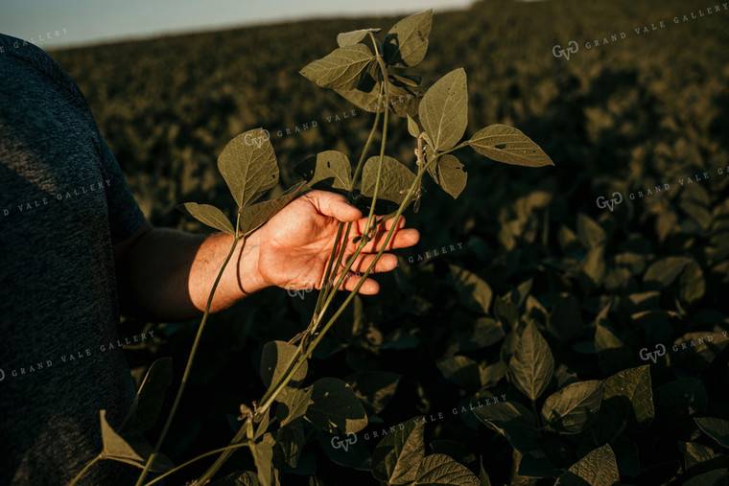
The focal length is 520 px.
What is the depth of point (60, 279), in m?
0.66
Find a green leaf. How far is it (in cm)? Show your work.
Pixel: (508, 147)
Edges: (471, 137), (553, 163)
Apparent size = √((553 − 471)² + (163 − 137)²) = 86 px
True size ≈ 9.2 cm
Distance = focal length × true size ÷ apparent size = 520 × 9.2 ÷ 86 = 55.6 cm
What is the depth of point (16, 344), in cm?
61.6
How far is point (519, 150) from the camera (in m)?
0.55
